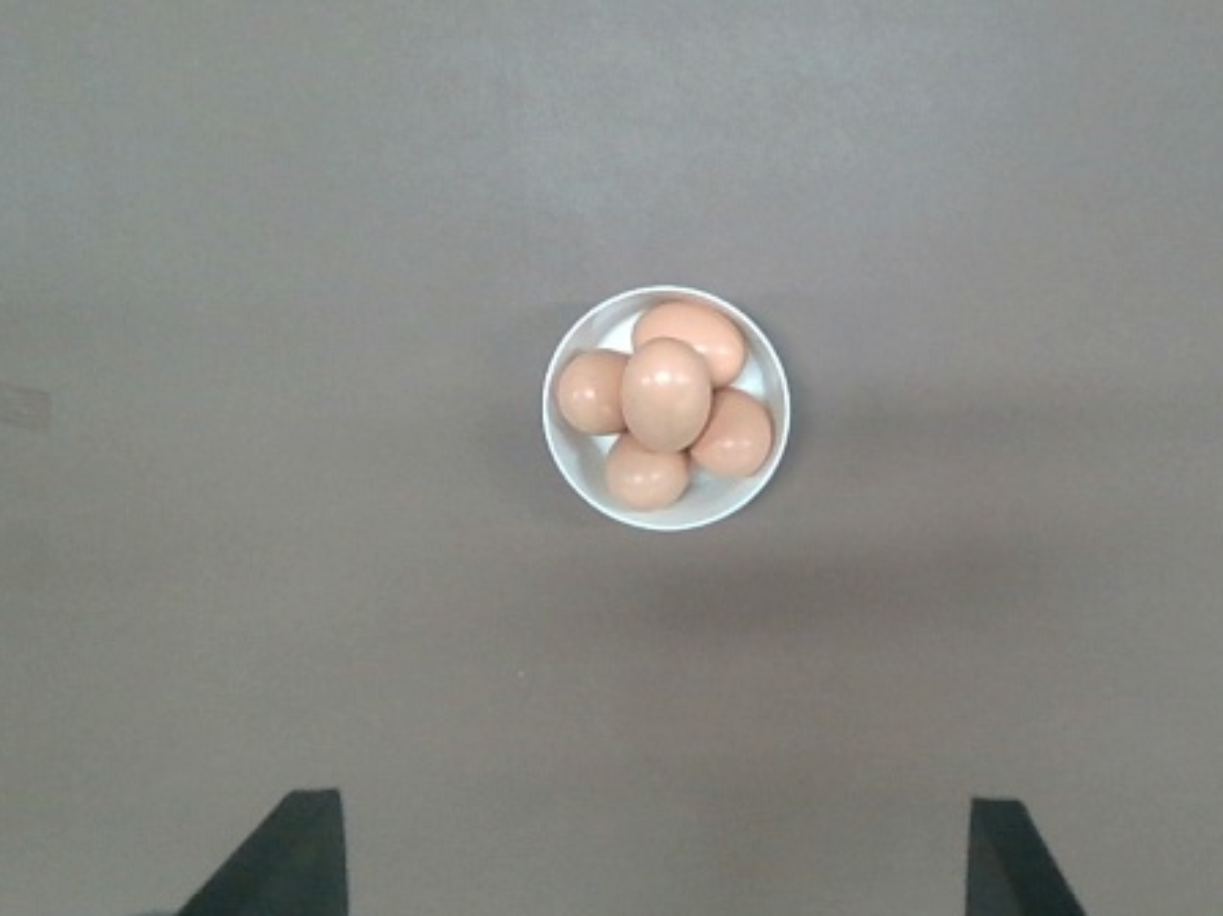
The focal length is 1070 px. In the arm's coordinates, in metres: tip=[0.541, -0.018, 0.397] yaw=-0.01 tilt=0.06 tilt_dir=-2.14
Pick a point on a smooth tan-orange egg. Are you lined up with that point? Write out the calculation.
Smooth tan-orange egg: pixel (733, 448)
Going straight down, the gripper lands at: (730, 439)
Gap right in the picture ~ 0.002 m
Gap up in the picture ~ -0.004 m
Picture right, in the arm's axes = (cos(yaw), sin(yaw)) = (cos(-0.01), sin(-0.01)) = (1.000, -0.010)
Picture up, in the arm's axes = (-sin(yaw), cos(yaw)) = (0.010, 1.000)
Move = gap right * picture right + gap up * picture up = 0.002 * (1.000, -0.010) + (-0.004) * (0.010, 1.000) = (0.002, -0.004) m
Goal = tip + move = (0.541, -0.018) + (0.002, -0.004) = (0.543, -0.022) m
Distance to move = sqrt(0.002**2 + (-0.004)**2) = 0.004 m
Lined up (within 0.02 m)? 0.004 < 0.02, so yes
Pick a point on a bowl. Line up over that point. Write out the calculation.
Bowl: pixel (714, 500)
Going straight down, the gripper lands at: (730, 439)
Gap right in the picture ~ -0.009 m
Gap up in the picture ~ -0.033 m
Picture right, in the arm's axes = (cos(yaw), sin(yaw)) = (cos(-0.01), sin(-0.01)) = (1.000, -0.010)
Picture up, in the arm's axes = (-sin(yaw), cos(yaw)) = (0.010, 1.000)
Move = gap right * picture right + gap up * picture up = -0.009 * (1.000, -0.010) + (-0.033) * (0.010, 1.000) = (-0.009, -0.033) m
Goal = tip + move = (0.541, -0.018) + (-0.009, -0.033) = (0.532, -0.051) m
Distance to move = sqrt((-0.009)**2 + (-0.033)**2) = 0.034 m
Already lined up (within 0.02 m)? 0.034 >= 0.02, so no
